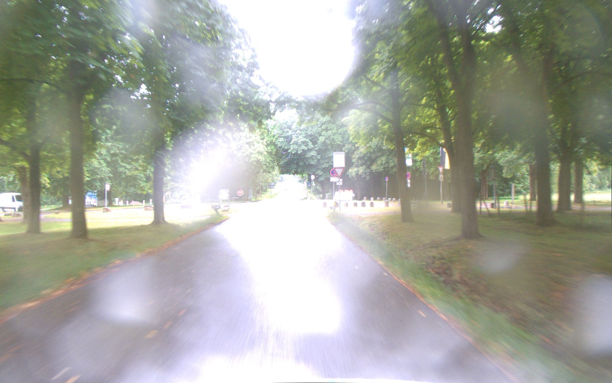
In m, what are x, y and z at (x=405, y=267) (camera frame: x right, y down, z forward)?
(1.93, 1.54, 10.56)

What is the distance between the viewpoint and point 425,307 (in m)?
6.88

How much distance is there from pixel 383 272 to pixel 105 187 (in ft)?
195

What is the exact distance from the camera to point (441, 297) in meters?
7.63

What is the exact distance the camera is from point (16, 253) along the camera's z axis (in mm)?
14408

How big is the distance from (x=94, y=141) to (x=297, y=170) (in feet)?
171

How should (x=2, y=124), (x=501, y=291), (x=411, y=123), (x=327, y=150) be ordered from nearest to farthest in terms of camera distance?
(x=501, y=291) < (x=2, y=124) < (x=411, y=123) < (x=327, y=150)

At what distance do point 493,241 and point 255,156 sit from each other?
58.7 metres

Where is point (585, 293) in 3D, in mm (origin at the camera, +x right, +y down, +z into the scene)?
(4476, 1636, 8388)

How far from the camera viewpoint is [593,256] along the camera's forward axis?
38.0 feet

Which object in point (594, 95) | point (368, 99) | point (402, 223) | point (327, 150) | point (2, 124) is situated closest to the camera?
point (2, 124)

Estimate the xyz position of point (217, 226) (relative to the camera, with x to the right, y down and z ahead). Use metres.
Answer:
(-3.98, 1.55, 21.99)

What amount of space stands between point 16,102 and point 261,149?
55190 millimetres

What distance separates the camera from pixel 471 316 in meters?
6.78

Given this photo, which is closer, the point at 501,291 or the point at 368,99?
the point at 501,291

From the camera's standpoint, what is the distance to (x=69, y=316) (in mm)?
6350

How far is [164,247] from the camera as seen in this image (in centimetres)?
1486

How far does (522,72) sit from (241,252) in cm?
1526

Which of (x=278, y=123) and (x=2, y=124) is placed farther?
(x=278, y=123)

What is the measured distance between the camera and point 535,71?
23692 millimetres

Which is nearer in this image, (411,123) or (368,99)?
(368,99)

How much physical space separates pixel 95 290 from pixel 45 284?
110 centimetres

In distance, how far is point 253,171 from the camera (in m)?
75.4
